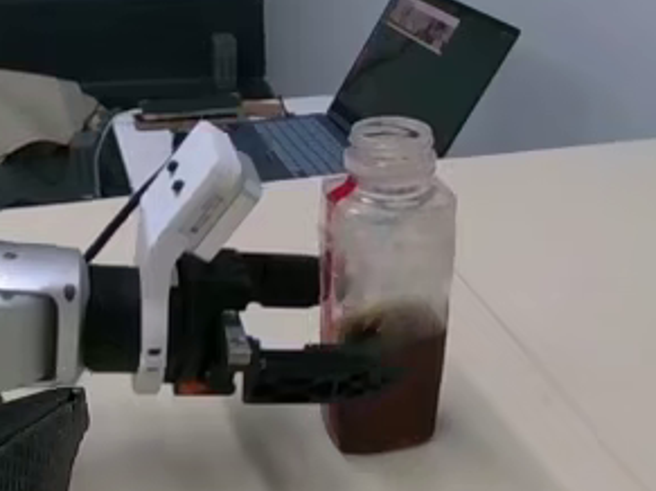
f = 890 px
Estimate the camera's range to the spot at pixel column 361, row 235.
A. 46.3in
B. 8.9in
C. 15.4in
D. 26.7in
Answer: C
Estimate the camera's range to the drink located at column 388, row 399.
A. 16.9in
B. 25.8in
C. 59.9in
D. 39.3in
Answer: A
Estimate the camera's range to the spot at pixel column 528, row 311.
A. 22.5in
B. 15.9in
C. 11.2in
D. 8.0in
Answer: A
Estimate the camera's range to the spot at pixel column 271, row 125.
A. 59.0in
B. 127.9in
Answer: A
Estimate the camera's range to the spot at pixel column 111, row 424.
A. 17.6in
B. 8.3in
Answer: A
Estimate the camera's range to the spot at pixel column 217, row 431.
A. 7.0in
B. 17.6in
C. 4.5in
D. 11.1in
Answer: B
